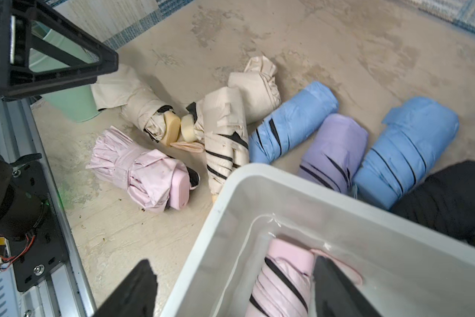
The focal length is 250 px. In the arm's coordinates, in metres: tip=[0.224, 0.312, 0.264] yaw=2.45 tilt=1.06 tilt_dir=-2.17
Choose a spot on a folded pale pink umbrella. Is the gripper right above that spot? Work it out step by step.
Folded pale pink umbrella: pixel (275, 297)
Going straight down, the gripper lands at: (266, 299)
Offset right in the image ≈ 0.011 m
Offset up in the image ≈ 0.003 m
Image right, in the arm's axes = (cos(yaw), sin(yaw)) = (cos(2.45), sin(2.45)) = (-0.770, 0.638)
Image up, in the arm's axes = (-sin(yaw), cos(yaw)) = (-0.638, -0.770)
Move = offset right * image right + offset up * image up = 0.011 * (-0.770, 0.638) + 0.003 * (-0.638, -0.770) = (-0.010, 0.005) m
Goal = tip + move = (0.224, 0.312) + (-0.010, 0.005) = (0.214, 0.317) m
Distance to move = sqrt((-0.010)^2 + 0.005^2) = 0.011 m
Lined up (within 0.02 m)? 0.011 < 0.02, so yes
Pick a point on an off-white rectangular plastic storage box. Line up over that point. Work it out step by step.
Off-white rectangular plastic storage box: pixel (229, 196)
Going straight down, the gripper lands at: (266, 299)
Offset right in the image ≈ -0.021 m
Offset up in the image ≈ 0.067 m
Image right, in the arm's axes = (cos(yaw), sin(yaw)) = (cos(2.45), sin(2.45)) = (-0.770, 0.638)
Image up, in the arm's axes = (-sin(yaw), cos(yaw)) = (-0.638, -0.770)
Move = offset right * image right + offset up * image up = -0.021 * (-0.770, 0.638) + 0.067 * (-0.638, -0.770) = (-0.027, -0.065) m
Goal = tip + move = (0.224, 0.312) + (-0.027, -0.065) = (0.197, 0.247) m
Distance to move = sqrt((-0.027)^2 + (-0.065)^2) = 0.070 m
Lined up before the move (within 0.02 m)? 0.070 >= 0.02, so no
